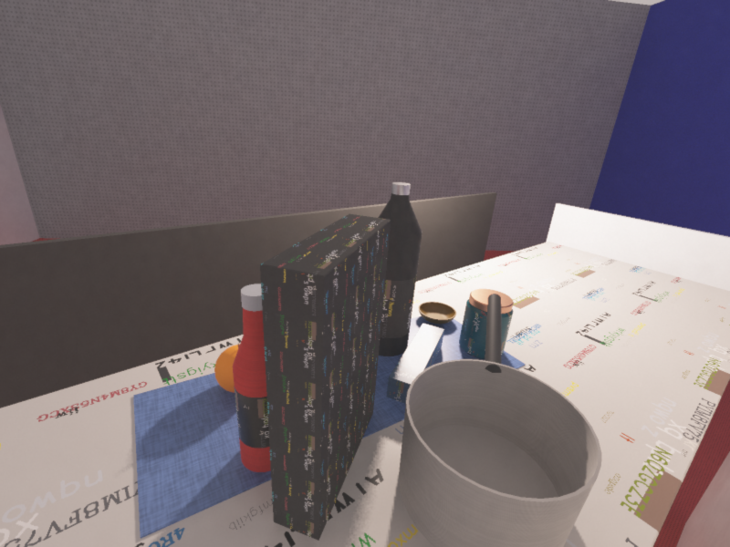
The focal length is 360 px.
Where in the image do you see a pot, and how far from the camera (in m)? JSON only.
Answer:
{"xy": [495, 450], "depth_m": 0.487}

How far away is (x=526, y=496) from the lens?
0.428m

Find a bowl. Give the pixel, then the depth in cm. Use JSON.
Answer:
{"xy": [437, 312], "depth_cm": 83.8}

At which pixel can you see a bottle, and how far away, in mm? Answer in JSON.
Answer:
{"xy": [400, 271], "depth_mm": 608}

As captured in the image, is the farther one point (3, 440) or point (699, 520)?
point (699, 520)

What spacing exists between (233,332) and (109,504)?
65.0cm

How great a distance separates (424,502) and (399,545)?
5.4 centimetres

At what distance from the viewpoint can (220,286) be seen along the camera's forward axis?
3.149ft

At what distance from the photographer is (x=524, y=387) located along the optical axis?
471 millimetres

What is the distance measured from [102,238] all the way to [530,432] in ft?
2.853

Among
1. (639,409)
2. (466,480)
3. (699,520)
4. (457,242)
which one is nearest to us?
(466,480)

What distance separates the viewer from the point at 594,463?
0.356 meters

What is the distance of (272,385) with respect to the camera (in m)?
0.312

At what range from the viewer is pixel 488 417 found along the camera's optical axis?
20.15 inches

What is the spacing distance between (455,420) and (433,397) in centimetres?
6.5

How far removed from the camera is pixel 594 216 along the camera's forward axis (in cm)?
134.4

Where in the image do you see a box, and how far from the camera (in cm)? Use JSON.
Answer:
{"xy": [321, 362], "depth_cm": 28.5}

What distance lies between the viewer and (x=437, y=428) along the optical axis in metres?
0.518

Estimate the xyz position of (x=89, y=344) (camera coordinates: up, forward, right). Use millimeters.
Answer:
(-159, 810, -619)

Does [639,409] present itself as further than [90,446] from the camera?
Yes

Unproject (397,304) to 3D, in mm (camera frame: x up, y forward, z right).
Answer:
(-55, 633, 57)
